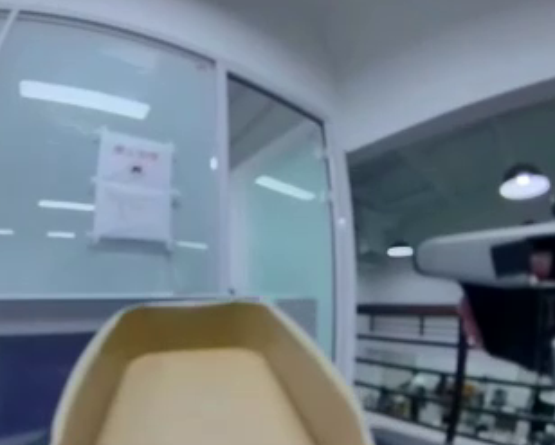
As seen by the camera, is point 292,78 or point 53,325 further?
point 292,78

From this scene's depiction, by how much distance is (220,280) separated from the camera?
46.32 inches

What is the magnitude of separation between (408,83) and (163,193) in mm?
1777

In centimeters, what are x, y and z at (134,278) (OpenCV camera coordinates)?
(-54.1, 19.6, 92.4)

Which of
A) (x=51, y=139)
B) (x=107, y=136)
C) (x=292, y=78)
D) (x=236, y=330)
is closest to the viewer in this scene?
(x=236, y=330)

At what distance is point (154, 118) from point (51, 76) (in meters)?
0.485

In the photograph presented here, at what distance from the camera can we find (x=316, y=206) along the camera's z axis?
78.39 inches

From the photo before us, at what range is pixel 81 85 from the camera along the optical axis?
0.973 metres

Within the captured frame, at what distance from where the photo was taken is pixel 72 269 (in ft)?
2.557

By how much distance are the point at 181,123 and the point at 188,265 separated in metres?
0.682

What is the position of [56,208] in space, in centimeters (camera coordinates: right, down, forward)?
(-77.6, -9.9, 79.5)

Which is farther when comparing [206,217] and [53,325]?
[206,217]

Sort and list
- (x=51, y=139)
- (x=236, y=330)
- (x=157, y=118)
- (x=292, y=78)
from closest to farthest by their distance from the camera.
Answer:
(x=236, y=330) → (x=51, y=139) → (x=157, y=118) → (x=292, y=78)

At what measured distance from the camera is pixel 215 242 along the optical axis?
121.2 cm

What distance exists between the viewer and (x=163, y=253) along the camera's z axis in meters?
1.031

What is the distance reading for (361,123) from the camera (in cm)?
210.7

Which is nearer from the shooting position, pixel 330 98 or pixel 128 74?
pixel 128 74

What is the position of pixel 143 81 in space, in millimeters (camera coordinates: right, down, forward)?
(-584, -699, 1179)

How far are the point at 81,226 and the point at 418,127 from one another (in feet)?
6.482

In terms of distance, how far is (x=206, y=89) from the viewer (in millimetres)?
1418

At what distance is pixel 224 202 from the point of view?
1.279 meters

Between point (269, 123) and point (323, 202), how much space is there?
2.091 ft

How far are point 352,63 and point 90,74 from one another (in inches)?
77.51
